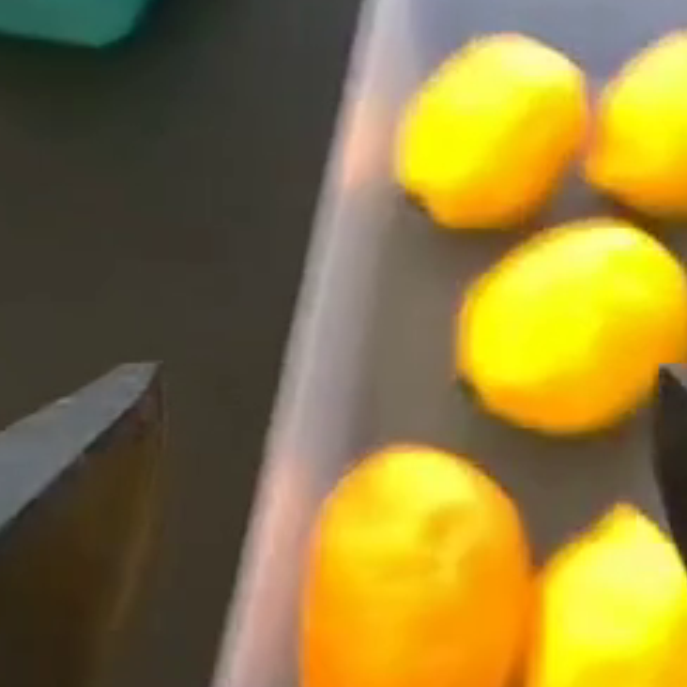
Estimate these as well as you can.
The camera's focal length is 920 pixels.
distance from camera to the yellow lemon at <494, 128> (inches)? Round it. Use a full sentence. From the viewpoint of this photo, the yellow lemon at <494, 128> is 10 inches away.
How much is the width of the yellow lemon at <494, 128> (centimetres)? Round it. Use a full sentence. The real-world width of the yellow lemon at <494, 128> is close to 6 centimetres.
